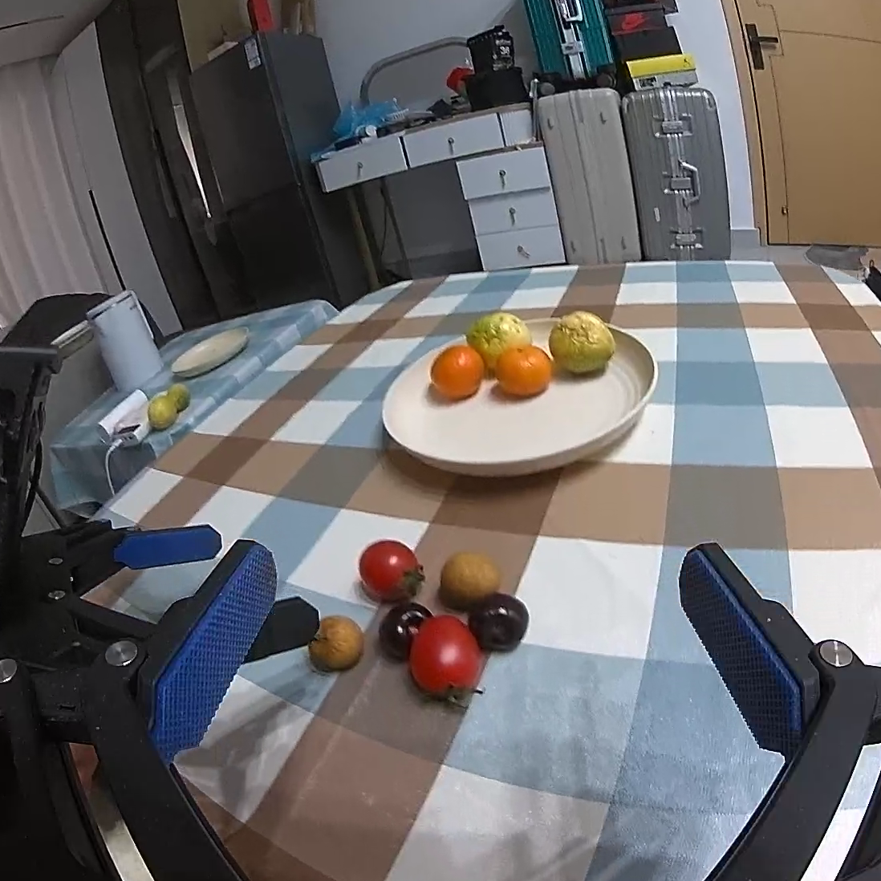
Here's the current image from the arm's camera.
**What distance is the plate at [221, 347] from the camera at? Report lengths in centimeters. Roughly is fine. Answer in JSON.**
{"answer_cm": 97}

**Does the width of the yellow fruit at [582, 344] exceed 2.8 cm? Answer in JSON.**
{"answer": true}

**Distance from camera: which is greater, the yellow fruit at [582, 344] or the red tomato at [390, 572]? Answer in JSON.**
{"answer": "yellow fruit"}

